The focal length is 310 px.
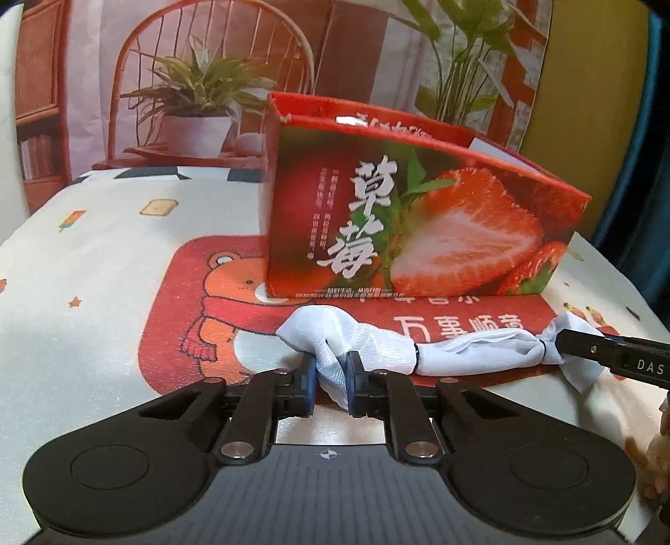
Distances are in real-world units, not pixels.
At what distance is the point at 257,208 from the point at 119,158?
0.428 m

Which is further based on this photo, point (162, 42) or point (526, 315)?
point (162, 42)

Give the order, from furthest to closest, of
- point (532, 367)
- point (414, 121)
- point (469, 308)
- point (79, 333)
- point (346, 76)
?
1. point (346, 76)
2. point (414, 121)
3. point (469, 308)
4. point (532, 367)
5. point (79, 333)

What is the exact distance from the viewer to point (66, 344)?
0.157 meters

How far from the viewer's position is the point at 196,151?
1.756ft

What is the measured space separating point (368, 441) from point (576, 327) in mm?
176

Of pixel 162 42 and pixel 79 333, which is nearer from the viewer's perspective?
pixel 79 333

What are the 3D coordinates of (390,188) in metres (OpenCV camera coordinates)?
(0.041, -0.061, 0.191)

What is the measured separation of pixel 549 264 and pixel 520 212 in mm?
99

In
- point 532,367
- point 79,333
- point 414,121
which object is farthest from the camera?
point 414,121

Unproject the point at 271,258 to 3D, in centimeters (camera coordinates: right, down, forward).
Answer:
(-3.7, -1.7, 21.0)

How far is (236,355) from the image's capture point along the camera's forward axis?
0.614 ft

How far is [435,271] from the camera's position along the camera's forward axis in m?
0.244

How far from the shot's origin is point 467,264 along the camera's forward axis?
24.6 centimetres

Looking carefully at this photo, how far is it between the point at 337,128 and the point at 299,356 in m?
0.139

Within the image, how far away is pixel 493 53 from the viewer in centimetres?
43.9

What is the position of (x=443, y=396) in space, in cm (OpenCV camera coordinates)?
(3.4, 3.3, 8.3)

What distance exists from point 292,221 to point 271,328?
0.074m

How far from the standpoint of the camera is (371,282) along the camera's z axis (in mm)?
239

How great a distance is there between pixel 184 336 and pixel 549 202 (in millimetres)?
314

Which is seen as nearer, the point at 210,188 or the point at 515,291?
the point at 515,291

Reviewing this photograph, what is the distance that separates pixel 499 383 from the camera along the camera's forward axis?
0.629ft

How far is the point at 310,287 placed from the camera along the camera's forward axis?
0.759 ft
